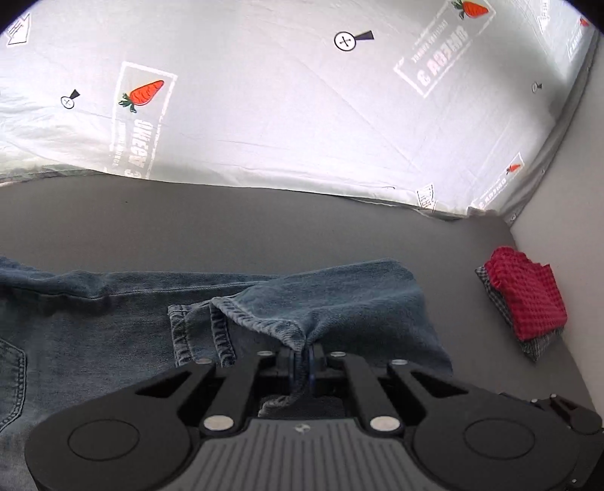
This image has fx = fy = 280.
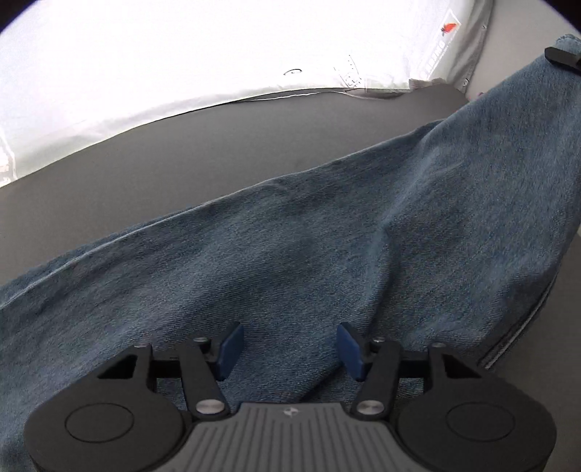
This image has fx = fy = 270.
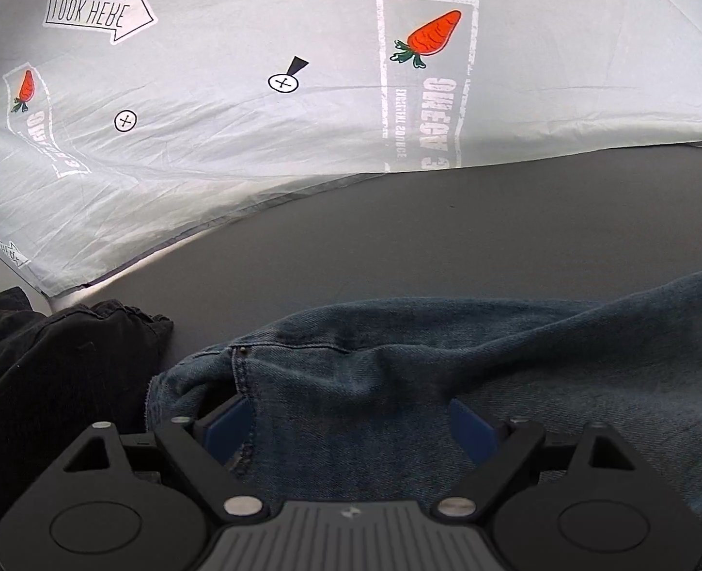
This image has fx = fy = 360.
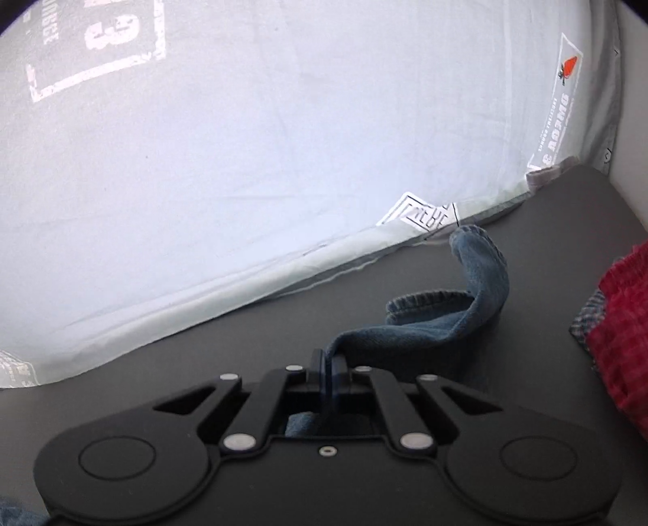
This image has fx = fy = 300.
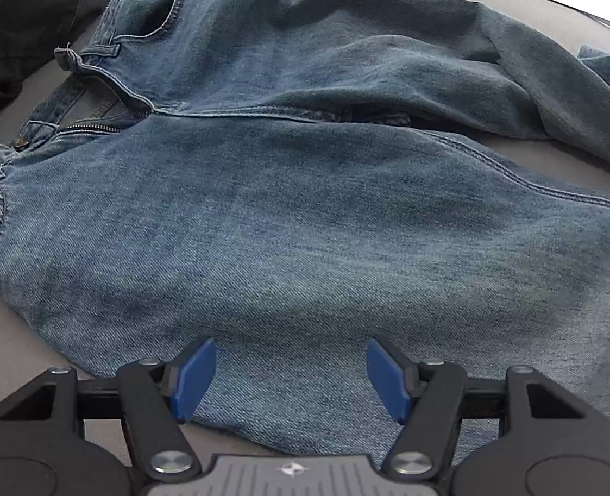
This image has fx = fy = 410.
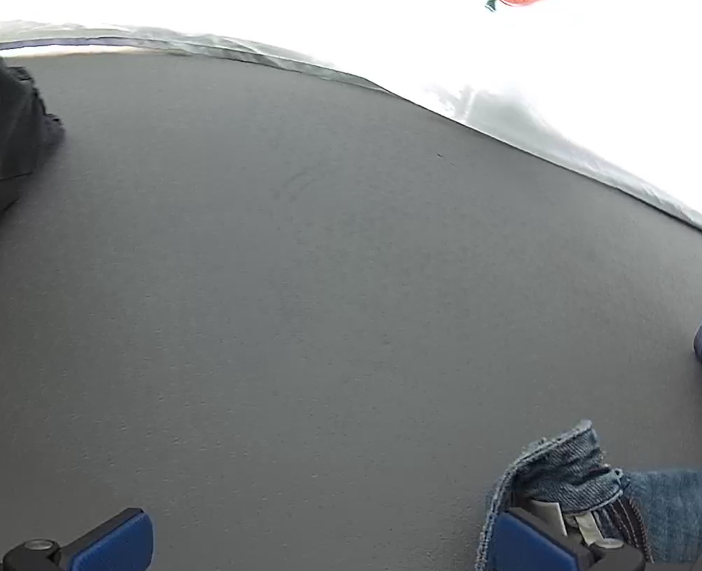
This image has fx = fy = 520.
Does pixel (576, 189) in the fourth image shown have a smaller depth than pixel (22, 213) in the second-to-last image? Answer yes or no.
no

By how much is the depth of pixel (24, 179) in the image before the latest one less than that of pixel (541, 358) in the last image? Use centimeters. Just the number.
9.3

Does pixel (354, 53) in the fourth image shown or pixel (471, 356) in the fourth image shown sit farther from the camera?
pixel (471, 356) in the fourth image shown

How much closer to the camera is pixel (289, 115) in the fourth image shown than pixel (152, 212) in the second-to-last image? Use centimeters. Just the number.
5.9

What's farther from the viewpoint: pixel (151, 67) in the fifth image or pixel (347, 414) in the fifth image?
pixel (151, 67) in the fifth image

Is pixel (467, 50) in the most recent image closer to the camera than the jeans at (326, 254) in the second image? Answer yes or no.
no

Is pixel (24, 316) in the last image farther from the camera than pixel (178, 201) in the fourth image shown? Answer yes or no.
yes

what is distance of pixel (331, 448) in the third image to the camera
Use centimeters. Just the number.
17.8

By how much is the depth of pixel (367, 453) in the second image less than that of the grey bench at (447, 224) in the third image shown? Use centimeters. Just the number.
27.0

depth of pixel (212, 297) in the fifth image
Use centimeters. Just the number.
20.2

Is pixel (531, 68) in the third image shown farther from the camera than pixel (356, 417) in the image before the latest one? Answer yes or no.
yes

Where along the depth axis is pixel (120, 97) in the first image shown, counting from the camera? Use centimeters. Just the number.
26.3

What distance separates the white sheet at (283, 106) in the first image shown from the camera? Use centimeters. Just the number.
33.3

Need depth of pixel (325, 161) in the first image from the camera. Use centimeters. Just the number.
43.9

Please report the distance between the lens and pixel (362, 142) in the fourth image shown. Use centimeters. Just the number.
20.6

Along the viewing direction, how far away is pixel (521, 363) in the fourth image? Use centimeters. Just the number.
21.5

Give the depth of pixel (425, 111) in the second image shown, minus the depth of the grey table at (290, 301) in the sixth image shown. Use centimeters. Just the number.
15.7

